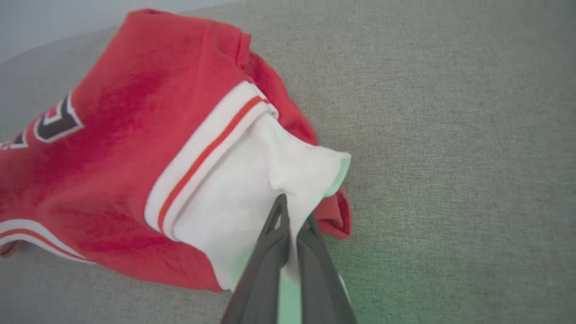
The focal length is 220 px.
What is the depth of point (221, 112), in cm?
9.6
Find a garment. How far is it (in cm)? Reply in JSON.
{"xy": [177, 137], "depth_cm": 9.7}
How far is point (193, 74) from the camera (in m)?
0.101
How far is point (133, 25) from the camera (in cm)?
10.0
